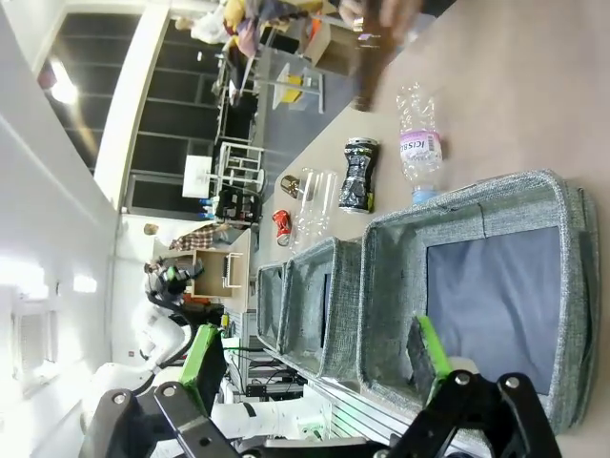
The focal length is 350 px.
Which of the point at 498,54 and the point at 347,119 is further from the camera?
the point at 347,119

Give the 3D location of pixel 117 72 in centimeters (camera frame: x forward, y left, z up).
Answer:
(501.3, 331.6, 287.9)

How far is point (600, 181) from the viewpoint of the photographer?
220mm

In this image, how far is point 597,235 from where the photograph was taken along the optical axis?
224 millimetres

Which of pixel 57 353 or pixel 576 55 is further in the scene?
pixel 57 353

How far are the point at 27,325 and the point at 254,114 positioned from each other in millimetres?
4503

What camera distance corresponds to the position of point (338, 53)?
220.3 centimetres

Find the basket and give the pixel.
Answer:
[468, 199]

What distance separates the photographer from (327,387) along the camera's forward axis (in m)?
1.002

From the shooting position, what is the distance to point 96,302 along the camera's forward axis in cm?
436.7

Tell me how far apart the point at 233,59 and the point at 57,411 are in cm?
375.4

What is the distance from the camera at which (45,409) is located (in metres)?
2.280

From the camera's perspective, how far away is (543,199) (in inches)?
10.68

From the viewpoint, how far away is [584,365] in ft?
0.675

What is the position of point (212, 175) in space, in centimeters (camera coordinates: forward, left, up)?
(516.9, 144.7, 93.2)

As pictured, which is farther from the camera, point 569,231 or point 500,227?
point 500,227

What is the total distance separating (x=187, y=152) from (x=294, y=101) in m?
3.245

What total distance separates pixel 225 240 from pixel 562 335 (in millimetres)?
4867
